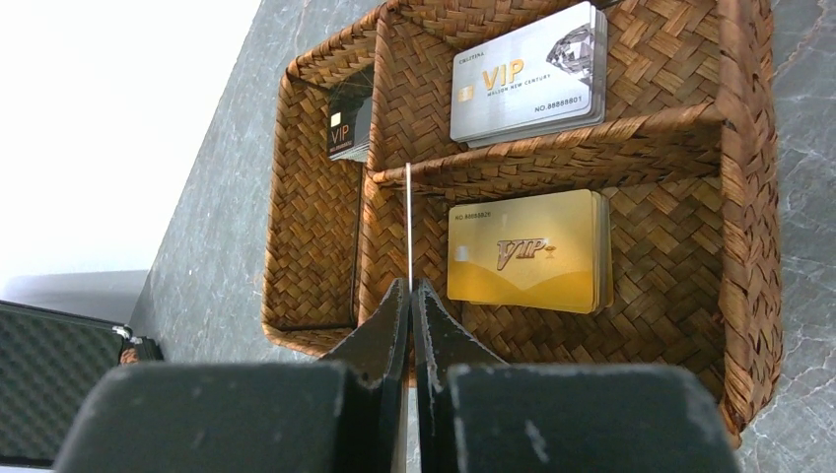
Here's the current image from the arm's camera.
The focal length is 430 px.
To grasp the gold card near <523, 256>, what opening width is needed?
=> 5.3 centimetres
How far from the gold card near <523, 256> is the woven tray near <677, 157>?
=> 8.1 centimetres
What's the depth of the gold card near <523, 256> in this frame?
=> 21.0 centimetres
